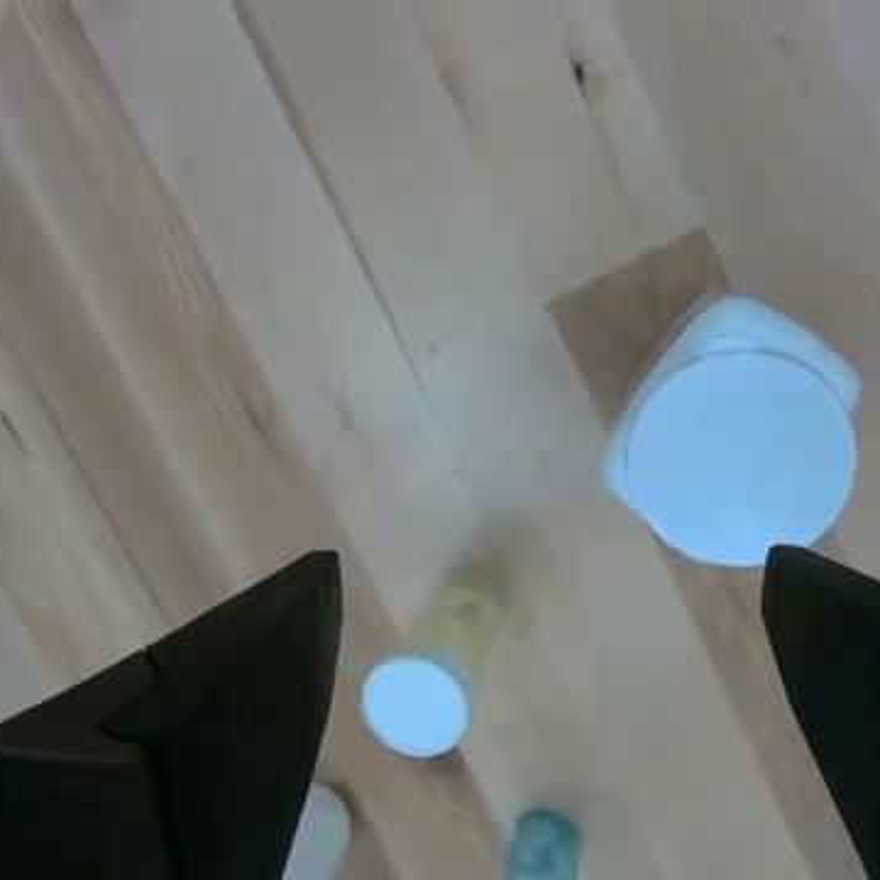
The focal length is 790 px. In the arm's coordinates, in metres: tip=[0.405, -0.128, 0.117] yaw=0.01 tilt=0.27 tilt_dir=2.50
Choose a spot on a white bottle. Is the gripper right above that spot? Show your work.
White bottle: at (729, 465)
Going straight down, the gripper lands at: (607, 438)
Offset right in the image ≈ 0.026 m
Offset up in the image ≈ 0.011 m, ignoring height (the point only appears below the landing spot because of the viewpoint)
Image right, in the arm's axes = (cos(yaw), sin(yaw)) = (cos(0.01), sin(0.01)) = (1.000, 0.010)
Image up, in the arm's axes = (-sin(yaw), cos(yaw)) = (-0.010, 1.000)
Move = offset right × image right + offset up × image up = 0.026 × (1.000, 0.010) + 0.011 × (-0.010, 1.000) = (0.026, 0.011) m
Target = tip + move = (0.405, -0.128) + (0.026, 0.011) = (0.431, -0.117) m
Distance to move = √(0.026² + 0.011²) = 0.028 m
Lined up (within 0.02 m)? 0.028 ≥ 0.02, so no
